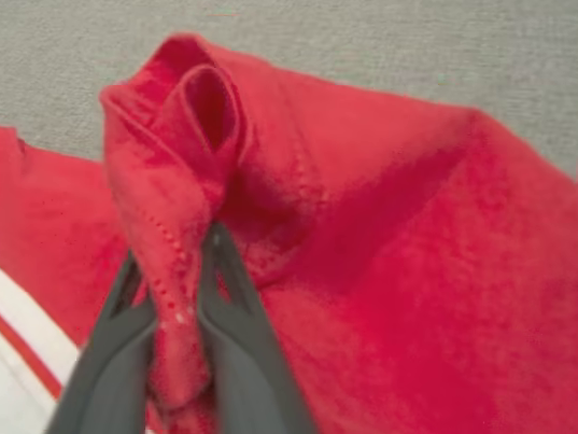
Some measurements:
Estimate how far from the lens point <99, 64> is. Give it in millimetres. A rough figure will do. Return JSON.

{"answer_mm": 246}

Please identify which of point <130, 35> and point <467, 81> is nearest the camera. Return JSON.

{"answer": "point <467, 81>"}

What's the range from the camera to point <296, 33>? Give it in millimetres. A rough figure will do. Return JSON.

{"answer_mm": 242}

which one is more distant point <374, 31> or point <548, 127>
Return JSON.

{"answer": "point <374, 31>"}

